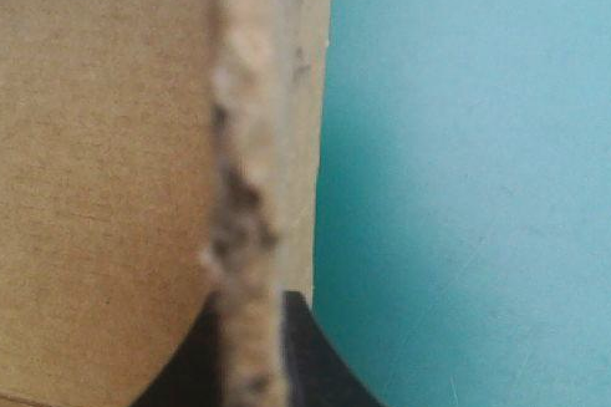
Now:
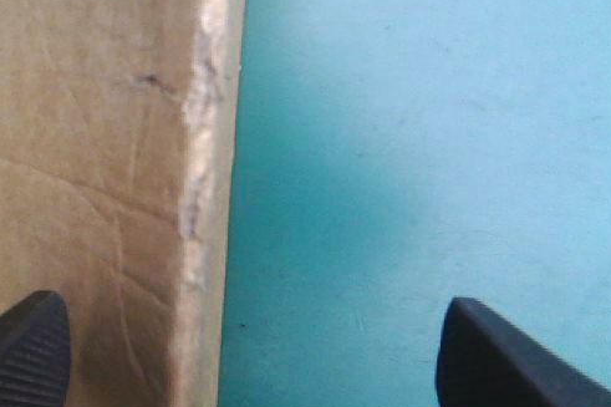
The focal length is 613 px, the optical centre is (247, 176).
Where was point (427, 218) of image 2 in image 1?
[502, 312]
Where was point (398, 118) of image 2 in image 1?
[478, 237]
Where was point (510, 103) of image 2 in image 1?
[561, 231]
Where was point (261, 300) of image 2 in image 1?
[376, 366]
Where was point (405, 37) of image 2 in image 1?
[481, 182]
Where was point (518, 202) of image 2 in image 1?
[572, 304]
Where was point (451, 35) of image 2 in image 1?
[514, 182]
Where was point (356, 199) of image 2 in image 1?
[448, 294]
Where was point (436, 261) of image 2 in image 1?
[510, 346]
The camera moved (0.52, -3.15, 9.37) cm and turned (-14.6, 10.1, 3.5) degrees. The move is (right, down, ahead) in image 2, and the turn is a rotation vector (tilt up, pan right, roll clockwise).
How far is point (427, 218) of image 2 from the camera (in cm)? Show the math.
Same point in image 1: (502, 312)
Lens distortion: small
With the camera's turn undone = (502, 312) rotated by (14.6, -10.1, -3.5) degrees = (381, 139)
Shift in y = 139 - 218 = -79 px
Pixels from centre = 139 - 176 = -37 px
Depth = (focal length × move down - pixels from centre × move ahead) / shift = (613 × (-3.15) - (-37) × 9.37) / (-79) = (-1930.95 - (-346.69)) / (-79) = -1584.26 / (-79) = 20.1 cm
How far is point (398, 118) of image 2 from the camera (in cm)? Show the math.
Same point in image 1: (478, 237)
Lens distortion: small
With the camera's turn undone = (478, 237) rotated by (14.6, -10.1, -3.5) degrees = (361, 70)
Shift in y = 70 - 118 = -48 px
Pixels from centre = 70 - 176 = -106 px
Depth = (focal length × move down - pixels from centre × move ahead) / shift = (613 × (-3.15) - (-106) × 9.37) / (-48) = (-1930.95 - (-993.22)) / (-48) = -937.73 / (-48) = 19.5 cm
